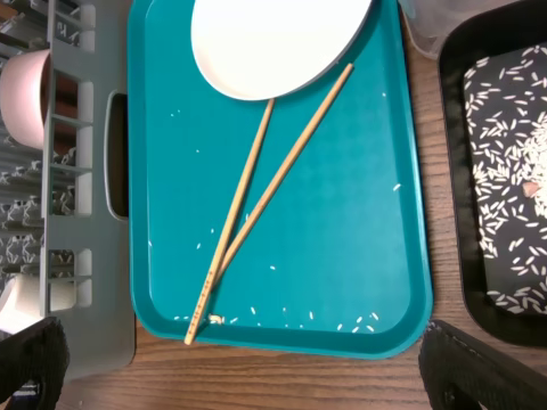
[INFO] fingertip-to-black tray at pixel [532, 22] distance: 25 cm
